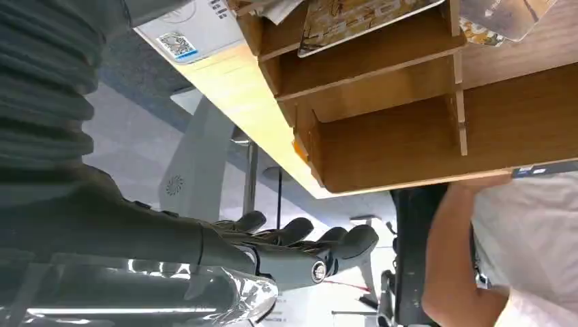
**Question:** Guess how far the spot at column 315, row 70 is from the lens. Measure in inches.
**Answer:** The camera is 7 inches from the spot at column 315, row 70.

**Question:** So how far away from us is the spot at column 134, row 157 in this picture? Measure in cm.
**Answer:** The camera is 225 centimetres from the spot at column 134, row 157.

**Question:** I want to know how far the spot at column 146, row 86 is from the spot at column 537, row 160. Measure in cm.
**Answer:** About 165 centimetres, straight-line.

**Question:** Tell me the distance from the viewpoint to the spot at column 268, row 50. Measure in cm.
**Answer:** Approximately 17 centimetres.

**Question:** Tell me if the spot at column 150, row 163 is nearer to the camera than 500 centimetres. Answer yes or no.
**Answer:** yes

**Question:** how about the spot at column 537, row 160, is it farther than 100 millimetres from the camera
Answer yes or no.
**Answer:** yes

